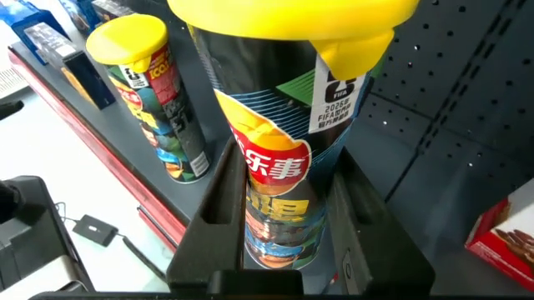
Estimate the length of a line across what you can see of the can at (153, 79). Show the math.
True size ≈ 21.4 cm
Endpoints: (114, 19), (209, 164)
Apparent size = √((209 − 114)² + (164 − 19)²) = 173 px
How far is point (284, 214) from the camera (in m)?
0.113
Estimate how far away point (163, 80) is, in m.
0.268
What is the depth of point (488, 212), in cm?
30.8
